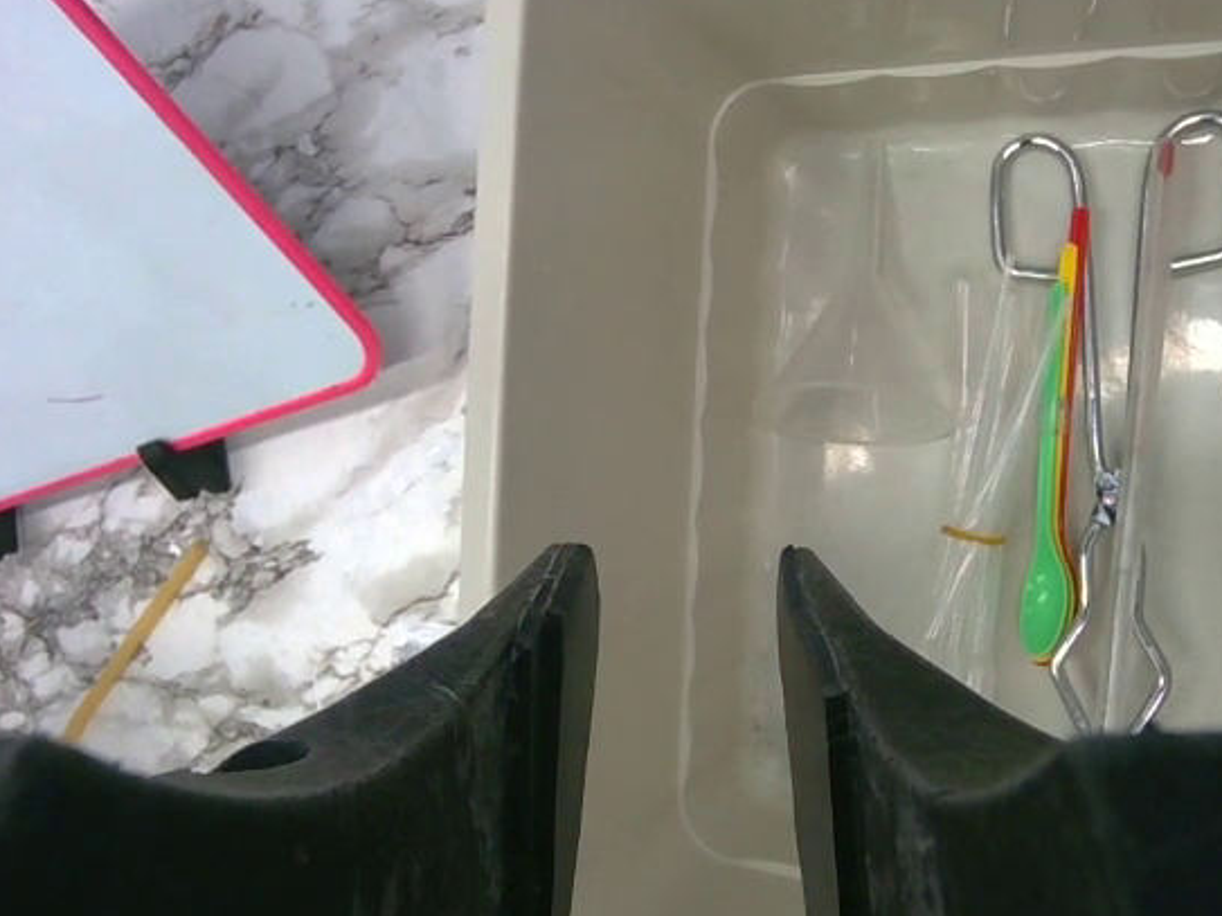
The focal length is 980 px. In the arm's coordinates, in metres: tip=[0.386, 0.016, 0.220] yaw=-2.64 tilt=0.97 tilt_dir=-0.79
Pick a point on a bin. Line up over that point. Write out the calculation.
Bin: at (527, 235)
Going straight down, the gripper lands at: (931, 519)
Offset right in the picture ≈ -0.069 m
Offset up in the picture ≈ 0.073 m
Picture right, in the arm's axes = (cos(yaw), sin(yaw)) = (cos(-2.64), sin(-2.64)) = (-0.877, -0.481)
Picture up, in the arm's axes = (-sin(yaw), cos(yaw)) = (0.481, -0.877)
Move = offset right × picture right + offset up × picture up = -0.069 × (-0.877, -0.481) + 0.073 × (0.481, -0.877) = (0.096, -0.031) m
Target = tip + move = (0.386, 0.016) + (0.096, -0.031) = (0.482, -0.015) m
Distance to move = √(0.096² + (-0.031)²) = 0.101 m
Lined up before the move (within 0.02 m)? 0.101 ≥ 0.02, so no
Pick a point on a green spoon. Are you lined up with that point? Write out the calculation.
Green spoon: at (1047, 575)
Going straight down, the gripper lands at: (931, 519)
Offset right in the picture ≈ 0.038 m
Offset up in the picture ≈ -0.018 m
Picture right, in the arm's axes = (cos(yaw), sin(yaw)) = (cos(-2.64), sin(-2.64)) = (-0.877, -0.481)
Picture up, in the arm's axes = (-sin(yaw), cos(yaw)) = (0.481, -0.877)
Move = offset right × picture right + offset up × picture up = 0.038 × (-0.877, -0.481) + (-0.018) × (0.481, -0.877) = (-0.042, -0.002) m
Target = tip + move = (0.386, 0.016) + (-0.042, -0.002) = (0.344, 0.014) m
Distance to move = √((-0.042)² + (-0.002)²) = 0.042 m
Lined up (within 0.02 m)? 0.042 ≥ 0.02, so no
